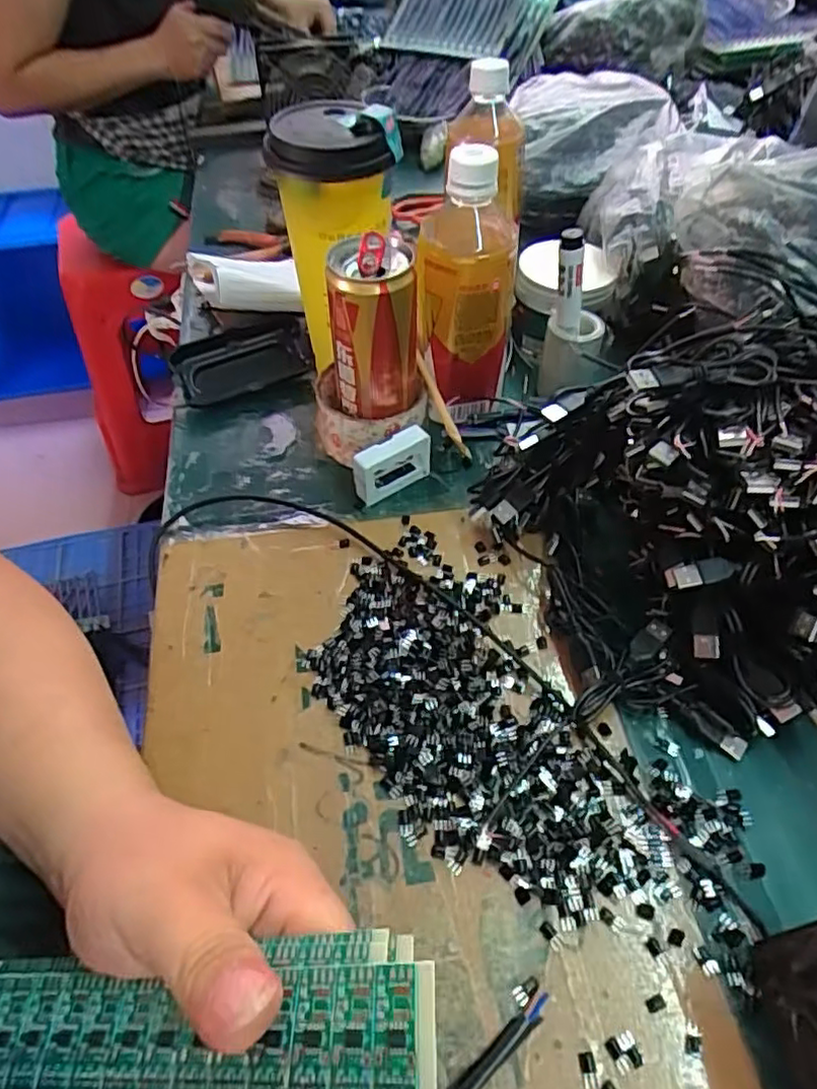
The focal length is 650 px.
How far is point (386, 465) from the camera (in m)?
0.447
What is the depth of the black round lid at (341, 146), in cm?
41.4
